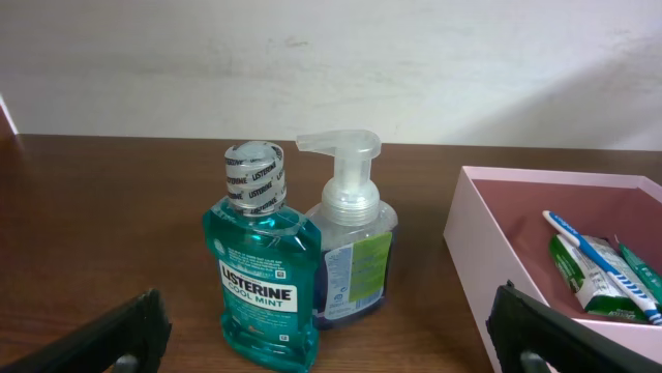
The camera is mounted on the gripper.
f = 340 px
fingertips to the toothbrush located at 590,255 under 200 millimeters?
No

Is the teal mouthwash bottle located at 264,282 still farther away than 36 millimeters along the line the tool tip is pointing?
Yes

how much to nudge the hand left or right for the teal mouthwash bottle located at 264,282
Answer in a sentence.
In the left-right direction, the teal mouthwash bottle located at 264,282 is displaced from the claw by 40 millimeters left.

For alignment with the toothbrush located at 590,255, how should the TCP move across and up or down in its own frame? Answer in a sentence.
The sideways and vertical offset from the gripper's axis to the toothbrush located at 590,255 is 253 millimeters right and 131 millimeters down.

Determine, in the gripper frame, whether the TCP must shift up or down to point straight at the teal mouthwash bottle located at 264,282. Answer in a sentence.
To aim directly at the teal mouthwash bottle located at 264,282, the end effector must shift, in its own frame, down.

